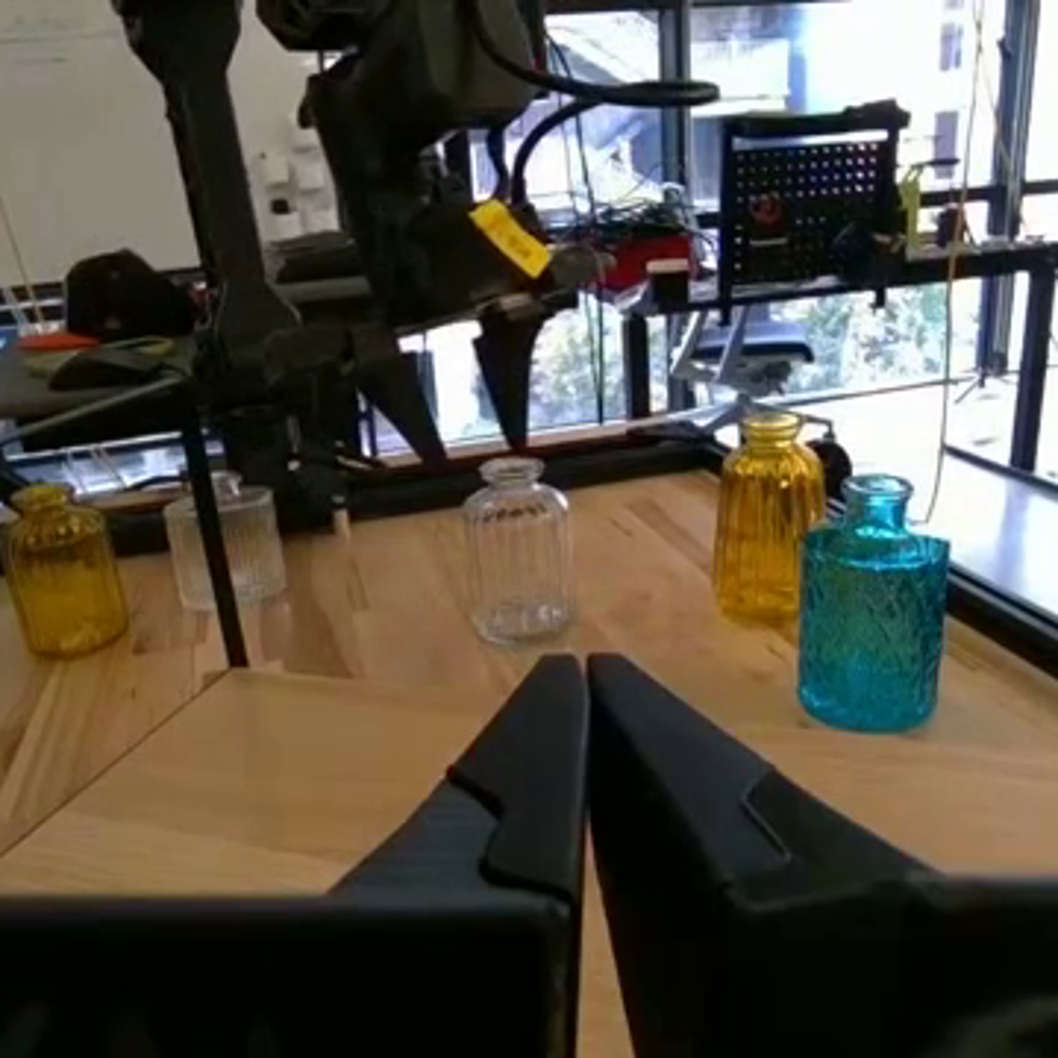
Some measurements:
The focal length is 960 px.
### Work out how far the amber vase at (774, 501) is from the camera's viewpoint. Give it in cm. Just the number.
53

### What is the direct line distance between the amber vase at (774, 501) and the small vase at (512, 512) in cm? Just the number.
15

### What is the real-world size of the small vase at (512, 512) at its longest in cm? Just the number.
11

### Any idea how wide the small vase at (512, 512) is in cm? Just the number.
6

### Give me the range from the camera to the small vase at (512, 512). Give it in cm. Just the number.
54

